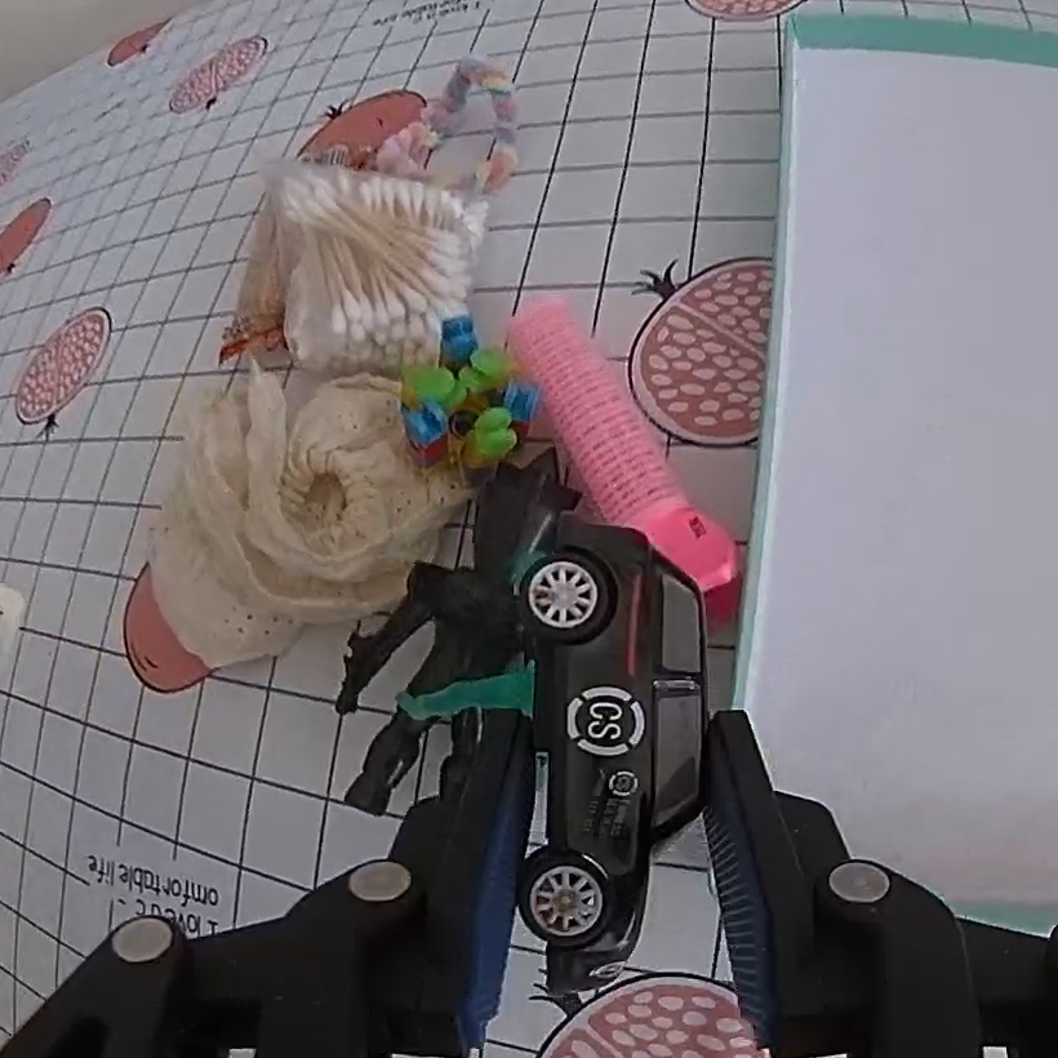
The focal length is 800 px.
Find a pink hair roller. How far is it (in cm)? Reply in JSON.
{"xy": [618, 461], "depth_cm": 20.5}
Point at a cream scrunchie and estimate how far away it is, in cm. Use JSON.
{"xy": [281, 530], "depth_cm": 19.6}
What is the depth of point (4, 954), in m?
0.221
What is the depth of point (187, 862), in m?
0.219
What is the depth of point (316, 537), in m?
0.220
